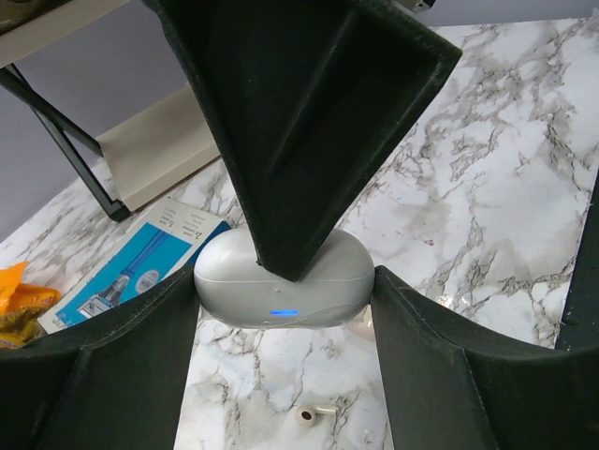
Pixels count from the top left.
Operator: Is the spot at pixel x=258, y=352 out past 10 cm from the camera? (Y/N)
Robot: Y
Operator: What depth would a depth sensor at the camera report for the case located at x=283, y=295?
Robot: 12.7 cm
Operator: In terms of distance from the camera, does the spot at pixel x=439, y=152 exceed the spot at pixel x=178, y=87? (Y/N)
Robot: N
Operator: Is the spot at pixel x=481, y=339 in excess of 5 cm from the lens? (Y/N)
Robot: Y
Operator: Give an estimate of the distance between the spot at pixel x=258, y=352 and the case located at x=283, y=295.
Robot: 20.5 cm
